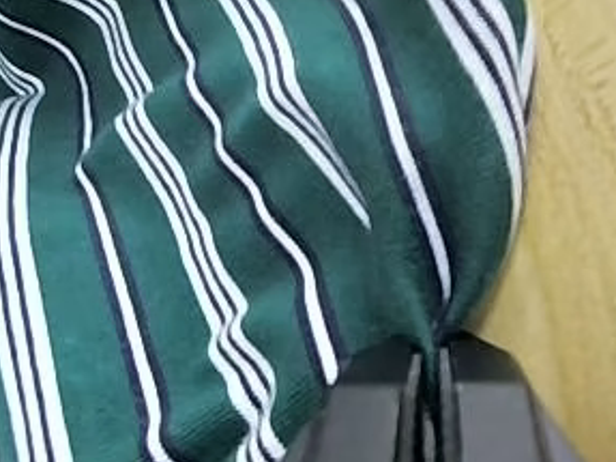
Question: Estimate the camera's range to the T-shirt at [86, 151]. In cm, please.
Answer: 15

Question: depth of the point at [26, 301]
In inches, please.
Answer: 5

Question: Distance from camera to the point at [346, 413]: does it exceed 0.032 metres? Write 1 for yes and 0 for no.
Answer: 1

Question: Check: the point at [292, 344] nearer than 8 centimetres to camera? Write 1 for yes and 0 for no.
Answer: 0

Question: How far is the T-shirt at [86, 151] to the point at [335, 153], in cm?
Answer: 7

